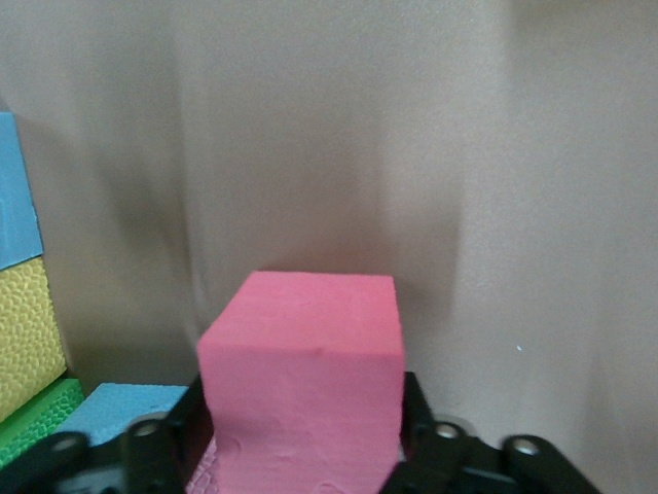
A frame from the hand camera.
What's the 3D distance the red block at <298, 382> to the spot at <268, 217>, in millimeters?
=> 72 mm
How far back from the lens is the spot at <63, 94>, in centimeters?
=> 15.5 cm
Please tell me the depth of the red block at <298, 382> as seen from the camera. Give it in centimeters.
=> 11.4 cm
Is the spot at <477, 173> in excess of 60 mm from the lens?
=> Yes
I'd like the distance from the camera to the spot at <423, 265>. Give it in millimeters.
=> 163 mm
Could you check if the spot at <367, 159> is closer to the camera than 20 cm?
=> Yes
